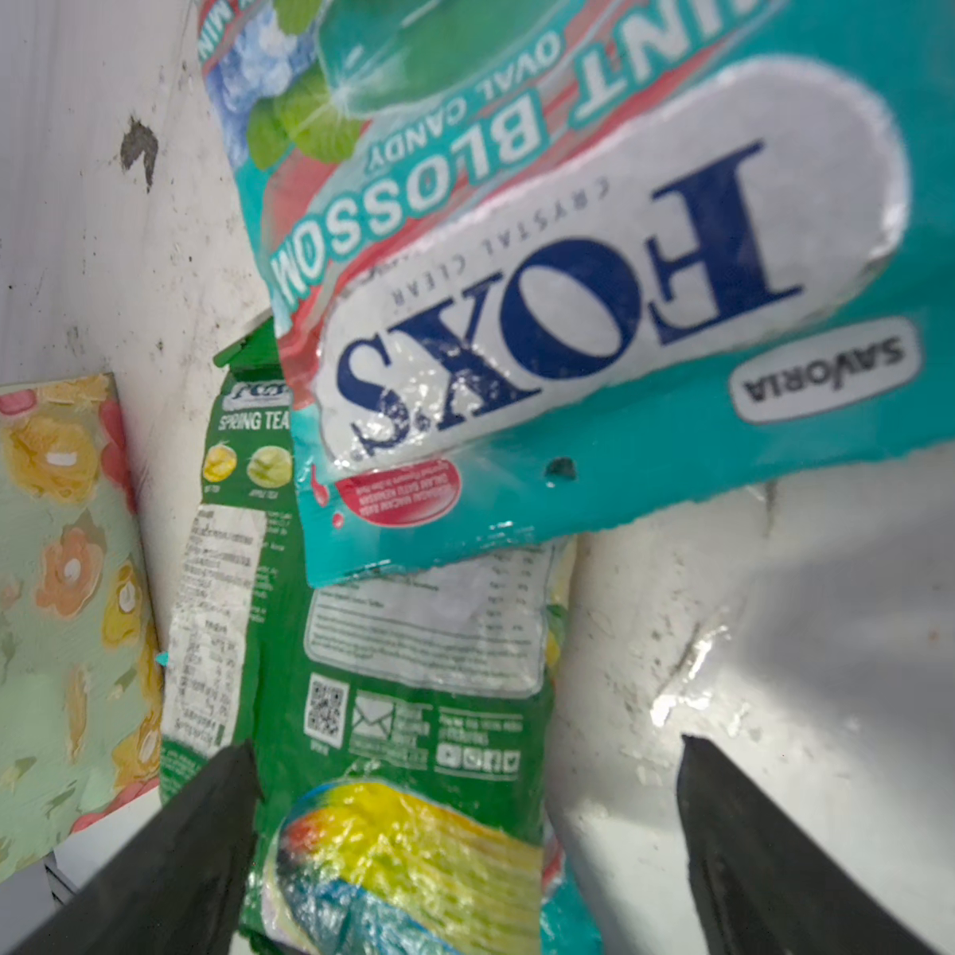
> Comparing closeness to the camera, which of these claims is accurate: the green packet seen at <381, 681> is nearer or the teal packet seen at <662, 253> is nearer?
The teal packet is nearer.
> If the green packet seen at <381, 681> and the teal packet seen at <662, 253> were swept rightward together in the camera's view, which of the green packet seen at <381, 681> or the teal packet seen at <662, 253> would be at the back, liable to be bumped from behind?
The green packet.
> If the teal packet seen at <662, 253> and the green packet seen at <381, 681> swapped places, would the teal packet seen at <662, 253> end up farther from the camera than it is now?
Yes.
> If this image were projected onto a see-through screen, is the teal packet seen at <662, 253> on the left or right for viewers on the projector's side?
Right.
